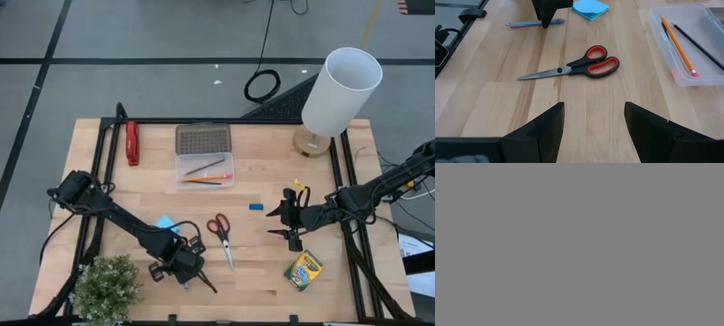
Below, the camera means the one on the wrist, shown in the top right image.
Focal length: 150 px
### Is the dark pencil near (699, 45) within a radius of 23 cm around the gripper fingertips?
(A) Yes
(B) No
(B)

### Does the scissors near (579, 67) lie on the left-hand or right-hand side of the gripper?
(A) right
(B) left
(B)

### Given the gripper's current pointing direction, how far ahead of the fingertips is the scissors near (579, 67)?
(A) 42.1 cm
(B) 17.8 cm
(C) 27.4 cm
(B)

